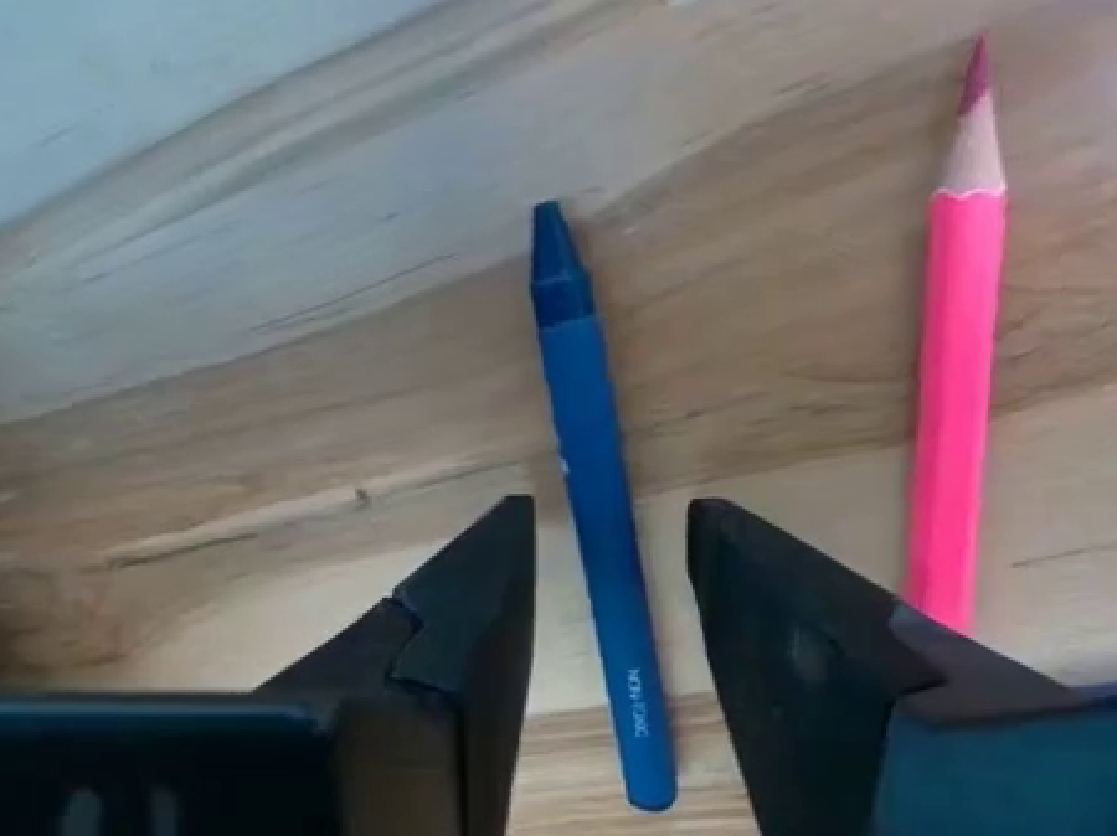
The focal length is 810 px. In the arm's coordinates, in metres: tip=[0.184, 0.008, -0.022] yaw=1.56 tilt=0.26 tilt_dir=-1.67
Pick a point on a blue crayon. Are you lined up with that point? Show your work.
Blue crayon: at (592, 514)
Where the gripper would land: (633, 536)
Offset right in the picture ≈ -0.004 m
Offset up in the picture ≈ 0.007 m
Picture right, in the arm's axes = (cos(yaw), sin(yaw)) = (cos(1.56), sin(1.56)) = (0.011, 1.000)
Picture up, in the arm's axes = (-sin(yaw), cos(yaw)) = (-1.000, 0.011)
Move = offset right × picture right + offset up × picture up = -0.004 × (0.011, 1.000) + 0.007 × (-1.000, 0.011) = (-0.007, -0.004) m
Goal = tip + move = (0.184, 0.008) + (-0.007, -0.004) = (0.177, 0.004) m
Length of the move = √((-0.007)² + (-0.004)²) = 0.008 m
Lined up (within 0.02 m)? 0.008 < 0.02, so yes
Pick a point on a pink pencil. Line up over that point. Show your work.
Pink pencil: at (951, 368)
Where the gripper would land: (633, 536)
Offset right in the picture ≈ 0.035 m
Offset up in the picture ≈ 0.028 m
Picture right, in the arm's axes = (cos(yaw), sin(yaw)) = (cos(1.56), sin(1.56)) = (0.011, 1.000)
Picture up, in the arm's axes = (-sin(yaw), cos(yaw)) = (-1.000, 0.011)
Move = offset right × picture right + offset up × picture up = 0.035 × (0.011, 1.000) + 0.028 × (-1.000, 0.011) = (-0.028, 0.035) m
Goal = tip + move = (0.184, 0.008) + (-0.028, 0.035) = (0.156, 0.043) m
Length of the move = √((-0.028)² + 0.035²) = 0.045 m
Lined up before moving (within 0.02 m)? 0.045 ≥ 0.02, so no
